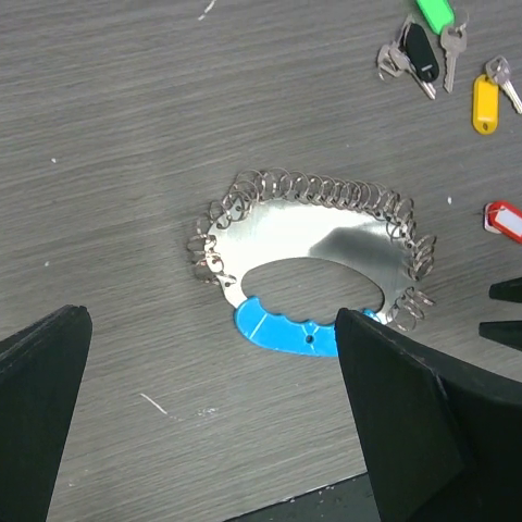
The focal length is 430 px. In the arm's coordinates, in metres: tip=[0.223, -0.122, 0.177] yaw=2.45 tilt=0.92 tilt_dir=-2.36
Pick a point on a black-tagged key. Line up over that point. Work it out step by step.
Black-tagged key: at (418, 48)
Where the gripper would land: (184, 297)
Gap right in the image: about 0.181 m
Gap up in the image: about 0.194 m
Image right, in the arm's axes = (cos(yaw), sin(yaw)) = (cos(2.45), sin(2.45)) = (-0.770, 0.638)
Image up, in the arm's axes = (-sin(yaw), cos(yaw)) = (-0.638, -0.770)
Move = gap right * image right + gap up * image up = 0.181 * (-0.770, 0.638) + 0.194 * (-0.638, -0.770) = (-0.263, -0.034) m
Target = tip + move = (0.223, -0.122) + (-0.263, -0.034) = (-0.040, -0.156) m
Length of the move = sqrt((-0.263)^2 + (-0.034)^2) = 0.265 m
Lined up before moving (within 0.02 m)? 0.265 >= 0.02, so no
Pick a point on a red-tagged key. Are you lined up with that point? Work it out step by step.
Red-tagged key: at (514, 223)
Where the gripper would land: (184, 297)
Gap right in the image: about 0.268 m
Gap up in the image: about 0.059 m
Image right, in the arm's axes = (cos(yaw), sin(yaw)) = (cos(2.45), sin(2.45)) = (-0.770, 0.638)
Image up, in the arm's axes = (-sin(yaw), cos(yaw)) = (-0.638, -0.770)
Move = gap right * image right + gap up * image up = 0.268 * (-0.770, 0.638) + 0.059 * (-0.638, -0.770) = (-0.244, 0.126) m
Target = tip + move = (0.223, -0.122) + (-0.244, 0.126) = (-0.021, 0.004) m
Length of the move = sqrt((-0.244)^2 + 0.126^2) = 0.275 m
Lined up (within 0.02 m)? 0.275 >= 0.02, so no
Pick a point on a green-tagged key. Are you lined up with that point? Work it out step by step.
Green-tagged key: at (439, 15)
Where the gripper would land: (184, 297)
Gap right in the image: about 0.199 m
Gap up in the image: about 0.221 m
Image right, in the arm's axes = (cos(yaw), sin(yaw)) = (cos(2.45), sin(2.45)) = (-0.770, 0.638)
Image up, in the arm's axes = (-sin(yaw), cos(yaw)) = (-0.638, -0.770)
Move = gap right * image right + gap up * image up = 0.199 * (-0.770, 0.638) + 0.221 * (-0.638, -0.770) = (-0.294, -0.043) m
Target = tip + move = (0.223, -0.122) + (-0.294, -0.043) = (-0.071, -0.165) m
Length of the move = sqrt((-0.294)^2 + (-0.043)^2) = 0.297 m
Lined up (within 0.02 m)? 0.297 >= 0.02, so no
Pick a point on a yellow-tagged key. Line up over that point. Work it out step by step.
Yellow-tagged key: at (485, 103)
Where the gripper would land: (184, 297)
Gap right in the image: about 0.241 m
Gap up in the image: about 0.154 m
Image right, in the arm's axes = (cos(yaw), sin(yaw)) = (cos(2.45), sin(2.45)) = (-0.770, 0.638)
Image up, in the arm's axes = (-sin(yaw), cos(yaw)) = (-0.638, -0.770)
Move = gap right * image right + gap up * image up = 0.241 * (-0.770, 0.638) + 0.154 * (-0.638, -0.770) = (-0.284, 0.035) m
Target = tip + move = (0.223, -0.122) + (-0.284, 0.035) = (-0.061, -0.087) m
Length of the move = sqrt((-0.284)^2 + 0.035^2) = 0.286 m
Lined up before moving (within 0.02 m)? 0.286 >= 0.02, so no
